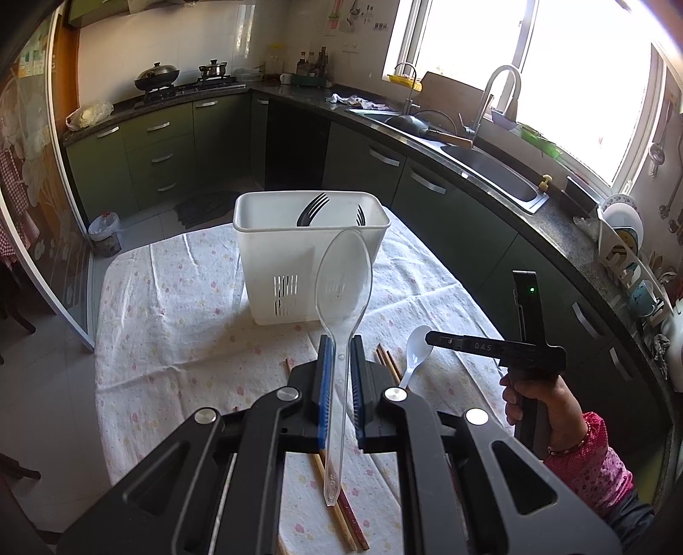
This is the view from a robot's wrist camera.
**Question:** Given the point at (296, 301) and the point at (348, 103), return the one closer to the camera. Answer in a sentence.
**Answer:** The point at (296, 301) is nearer.

